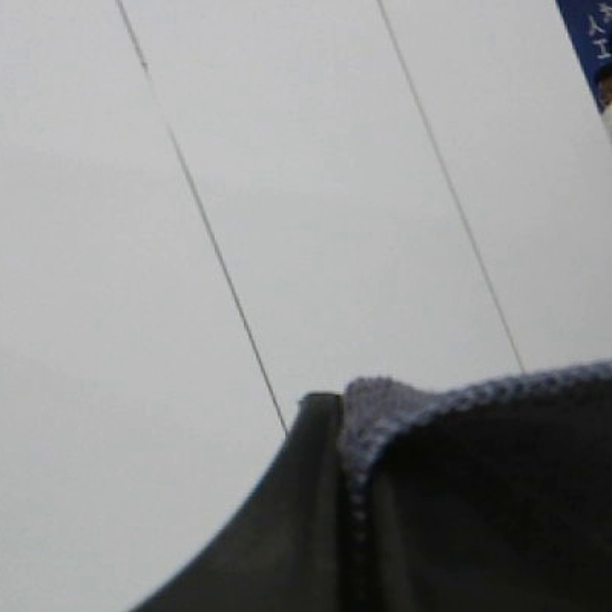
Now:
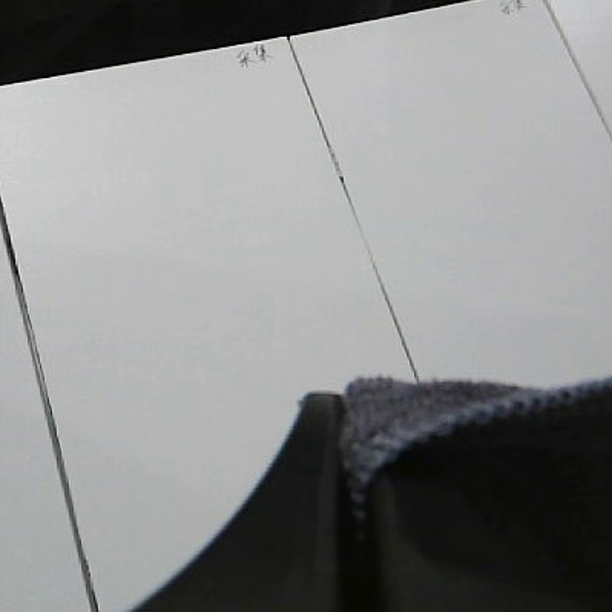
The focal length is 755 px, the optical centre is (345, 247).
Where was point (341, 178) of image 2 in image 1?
[144, 66]
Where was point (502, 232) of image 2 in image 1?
[294, 120]
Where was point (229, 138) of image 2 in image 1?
[28, 19]
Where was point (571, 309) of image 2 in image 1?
[350, 188]
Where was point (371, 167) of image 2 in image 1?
[174, 55]
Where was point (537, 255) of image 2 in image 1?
[324, 141]
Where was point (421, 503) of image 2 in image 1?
on the gripper
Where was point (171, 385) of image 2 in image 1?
out of view
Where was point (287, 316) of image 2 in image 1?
[94, 196]
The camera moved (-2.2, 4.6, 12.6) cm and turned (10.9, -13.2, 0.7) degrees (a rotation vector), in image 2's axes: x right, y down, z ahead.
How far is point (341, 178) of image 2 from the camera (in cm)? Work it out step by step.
Match in image 1: (144, 66)
Lens distortion: small
With the camera's turn undone = (144, 66) rotated by (-10.9, 13.2, -0.7) degrees = (325, 218)
Shift in y = 218 - 178 = 40 px
Pixels from centre = 218 - 247 = -29 px
Depth = (focal length * move down - pixels from centre * move ahead) / shift = (755 * 4.6 - (-29) * 12.6) / 40 = (3473 - (-365.4)) / 40 = 3838.4 / 40 = 96.0 cm
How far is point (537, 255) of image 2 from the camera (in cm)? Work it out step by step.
Match in image 1: (324, 141)
Lens distortion: small
With the camera's turn undone = (324, 141) rotated by (-10.9, 13.2, -0.7) degrees = (500, 284)
Shift in x = 500 - 537 = -37 px
Pixels from centre = 500 - 345 = 155 px
Depth = (focal length * move right - pixels from centre * move ahead) / shift = (755 * (-2.2) - 155 * 12.6) / (-37) = (-1661 - 1953) / (-37) = -3614 / (-37) = 97.7 cm
